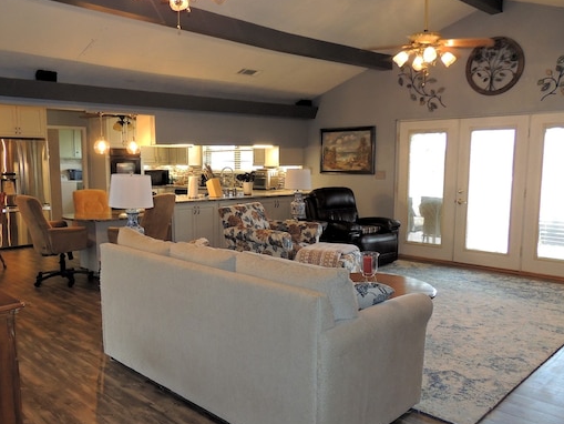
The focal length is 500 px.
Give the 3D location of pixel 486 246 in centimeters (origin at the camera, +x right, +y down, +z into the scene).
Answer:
(287, 49, 716)

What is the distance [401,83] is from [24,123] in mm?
6192

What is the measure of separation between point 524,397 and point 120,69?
5.70 m

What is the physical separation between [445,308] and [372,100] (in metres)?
4.21

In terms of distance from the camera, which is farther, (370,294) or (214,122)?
(214,122)

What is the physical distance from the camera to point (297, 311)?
7.47ft

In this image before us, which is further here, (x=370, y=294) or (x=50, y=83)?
(x=50, y=83)

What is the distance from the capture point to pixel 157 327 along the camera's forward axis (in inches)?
121

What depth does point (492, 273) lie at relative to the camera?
22.6ft

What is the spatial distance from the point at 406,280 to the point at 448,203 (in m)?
3.50

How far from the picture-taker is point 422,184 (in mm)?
7839

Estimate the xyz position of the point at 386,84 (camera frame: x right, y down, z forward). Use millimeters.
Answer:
(1645, -2008, 8081)

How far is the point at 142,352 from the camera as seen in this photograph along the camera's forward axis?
3.26 meters

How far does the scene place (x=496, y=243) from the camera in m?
7.06

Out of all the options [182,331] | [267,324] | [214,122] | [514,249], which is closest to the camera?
[267,324]

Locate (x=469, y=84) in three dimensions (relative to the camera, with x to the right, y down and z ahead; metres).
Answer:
(2.60, -1.76, 7.17)

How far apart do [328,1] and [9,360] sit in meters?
5.16

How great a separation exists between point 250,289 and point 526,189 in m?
5.45

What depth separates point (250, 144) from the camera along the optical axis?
8752 mm

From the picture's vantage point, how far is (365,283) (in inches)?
106

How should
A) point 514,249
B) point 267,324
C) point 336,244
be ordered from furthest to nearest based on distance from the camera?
point 514,249 > point 336,244 > point 267,324

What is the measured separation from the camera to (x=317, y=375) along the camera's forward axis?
225 centimetres

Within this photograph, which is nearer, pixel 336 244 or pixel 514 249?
pixel 336 244
